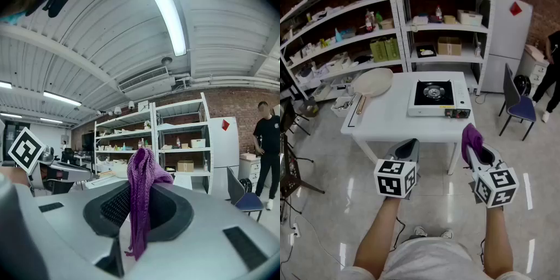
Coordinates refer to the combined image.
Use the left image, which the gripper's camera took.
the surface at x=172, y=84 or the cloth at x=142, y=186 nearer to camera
cloth at x=142, y=186

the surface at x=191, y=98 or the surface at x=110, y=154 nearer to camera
surface at x=191, y=98

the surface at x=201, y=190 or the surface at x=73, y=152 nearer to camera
surface at x=201, y=190

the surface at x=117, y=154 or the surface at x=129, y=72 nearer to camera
surface at x=129, y=72

